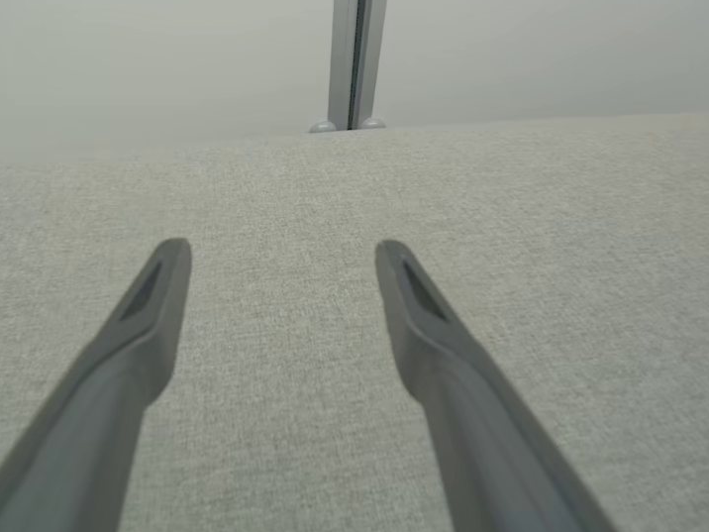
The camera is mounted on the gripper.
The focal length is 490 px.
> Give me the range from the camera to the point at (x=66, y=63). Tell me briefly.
It's roughly 20.1 inches from the lens.
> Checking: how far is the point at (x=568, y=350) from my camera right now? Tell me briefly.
8.1 inches, roughly.
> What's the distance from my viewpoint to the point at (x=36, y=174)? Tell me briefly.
Estimated at 11.7 inches.
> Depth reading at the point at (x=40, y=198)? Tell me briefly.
Roughly 10.7 inches from the viewpoint.
